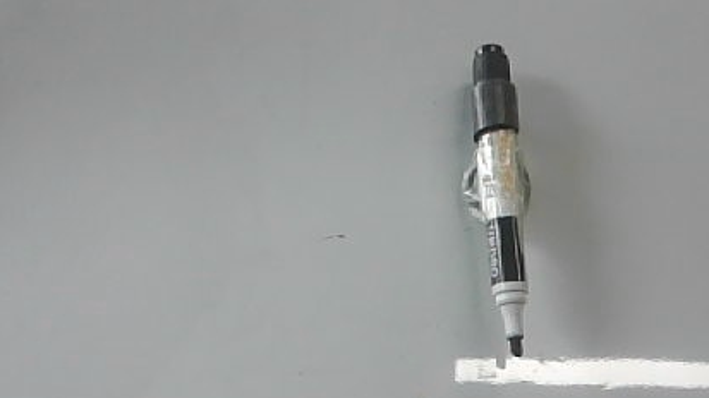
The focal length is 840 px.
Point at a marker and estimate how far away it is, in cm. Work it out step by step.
Position in the image: (495, 184)
Edge pixels: (496, 45), (496, 306)
Span in the image = 306 - 45 = 261 px
Real span: about 11.5 cm
Depth = focal length * real span / span in the image = 840 * 11.5 / 261 = 37.0 cm
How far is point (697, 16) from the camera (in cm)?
39.1
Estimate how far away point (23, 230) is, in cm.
36.8
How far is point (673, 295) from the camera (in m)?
0.372
